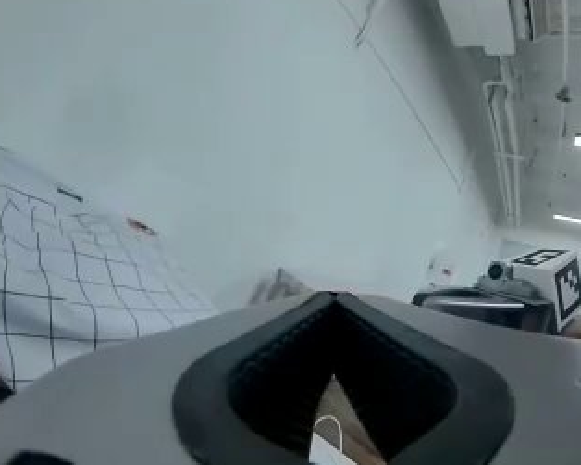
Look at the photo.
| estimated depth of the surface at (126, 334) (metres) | 0.446 |
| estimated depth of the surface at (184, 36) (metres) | 0.801 |
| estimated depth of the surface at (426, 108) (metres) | 1.936 |
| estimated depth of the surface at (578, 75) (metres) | 1.697 |
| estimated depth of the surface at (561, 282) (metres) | 0.206 |
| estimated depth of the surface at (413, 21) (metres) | 1.492 |
